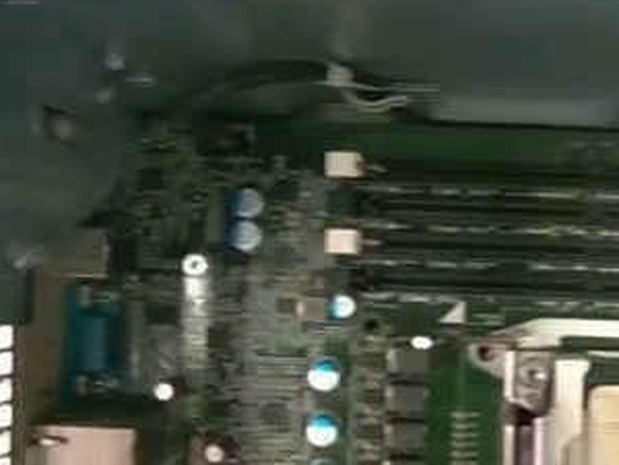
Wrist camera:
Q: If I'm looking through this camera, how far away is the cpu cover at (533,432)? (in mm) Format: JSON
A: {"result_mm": 220}
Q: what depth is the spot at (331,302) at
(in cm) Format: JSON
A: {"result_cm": 22}
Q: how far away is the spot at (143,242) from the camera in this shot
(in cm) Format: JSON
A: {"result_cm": 24}
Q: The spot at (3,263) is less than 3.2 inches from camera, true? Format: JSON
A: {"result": false}
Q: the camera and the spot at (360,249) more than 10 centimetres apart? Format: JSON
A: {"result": true}
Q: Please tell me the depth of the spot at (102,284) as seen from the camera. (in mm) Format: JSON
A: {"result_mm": 234}
